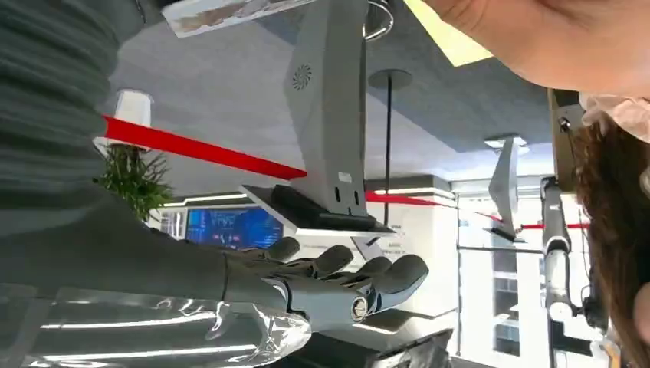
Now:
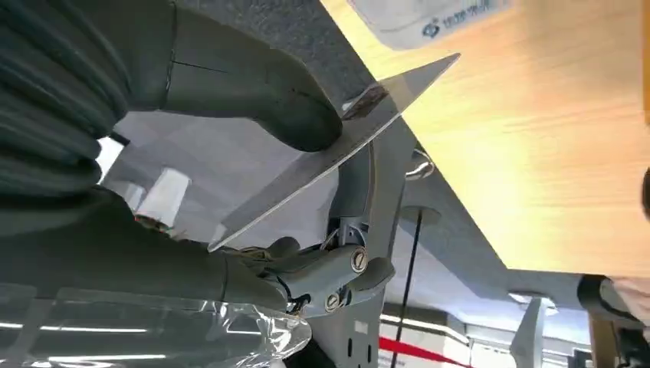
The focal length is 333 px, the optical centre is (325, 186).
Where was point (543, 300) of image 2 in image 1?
[514, 139]
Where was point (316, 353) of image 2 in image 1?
[308, 205]
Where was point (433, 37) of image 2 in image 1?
out of view
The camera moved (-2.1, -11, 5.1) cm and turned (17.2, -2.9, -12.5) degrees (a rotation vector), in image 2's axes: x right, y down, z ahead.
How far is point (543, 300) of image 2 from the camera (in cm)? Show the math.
In image 1: (514, 139)
Lens distortion: small
Corrected for the turn = (514, 139) rotated by (-17.2, 2.9, 12.5) degrees = (536, 286)
Disparity in y = 286 - 300 = -14 px
Pixels from centre = 286 - 186 = 100 px
Depth = (focal length * move down - pixels from centre * move ahead) / disparity = (333 * (-11) - 100 * 5.1) / (-14) = (-3663 - 510) / (-14) = -4173 / (-14) = 298.1 cm
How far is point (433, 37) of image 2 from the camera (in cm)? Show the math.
In image 1: out of view, so can't triangulate
Estimated depth: about 18.3 cm
